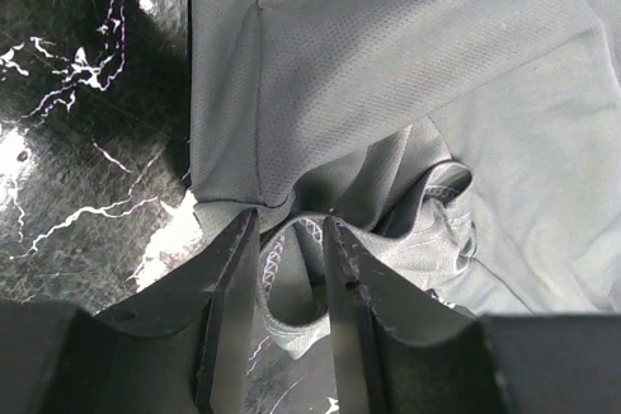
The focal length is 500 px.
How far forward must the end effector still travel before its fingertips draw level with the grey cloth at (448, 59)?
a) 42 mm
b) 23 mm
-> a
Tell me which way, left or right, the TCP should go for the grey cloth.
a) left
b) right
-> b
